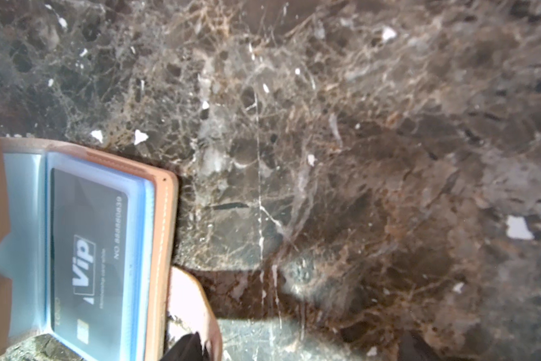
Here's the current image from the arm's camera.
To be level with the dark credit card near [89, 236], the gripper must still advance 1.7 in.
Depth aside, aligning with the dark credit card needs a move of 3.9 in left and 0.5 in up.
